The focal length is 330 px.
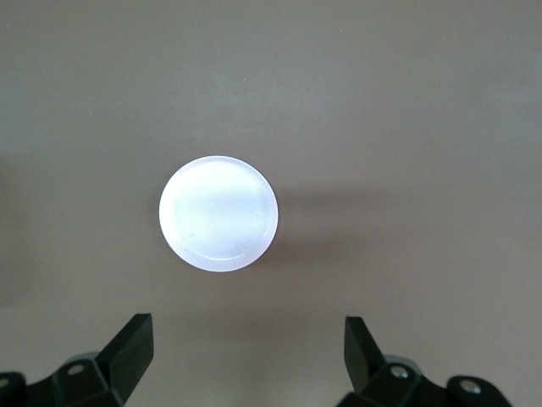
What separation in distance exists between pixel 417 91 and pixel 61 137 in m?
0.553

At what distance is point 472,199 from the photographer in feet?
1.743

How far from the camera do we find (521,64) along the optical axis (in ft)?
1.619

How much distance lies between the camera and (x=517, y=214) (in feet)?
1.762

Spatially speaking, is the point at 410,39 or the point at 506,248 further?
the point at 506,248

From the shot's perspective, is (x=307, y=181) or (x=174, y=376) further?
(x=174, y=376)

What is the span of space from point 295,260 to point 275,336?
0.143 meters

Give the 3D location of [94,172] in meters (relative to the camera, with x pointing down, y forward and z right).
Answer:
(-0.051, 0.514, -0.282)

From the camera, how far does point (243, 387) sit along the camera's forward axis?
1.936 feet

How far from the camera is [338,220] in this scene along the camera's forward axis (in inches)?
21.04

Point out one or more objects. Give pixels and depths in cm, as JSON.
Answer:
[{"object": "pale pink plate", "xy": [219, 214], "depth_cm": 52.8}]

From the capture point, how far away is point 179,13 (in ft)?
1.550

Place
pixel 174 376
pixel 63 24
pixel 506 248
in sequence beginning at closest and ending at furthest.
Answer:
pixel 63 24, pixel 506 248, pixel 174 376

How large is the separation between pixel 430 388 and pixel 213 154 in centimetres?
45.4

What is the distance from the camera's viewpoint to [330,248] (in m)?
0.543

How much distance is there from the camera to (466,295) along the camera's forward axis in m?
0.563

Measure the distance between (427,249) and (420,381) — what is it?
1.617 ft

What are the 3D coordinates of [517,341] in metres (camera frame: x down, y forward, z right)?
(0.244, 0.580, 0.437)
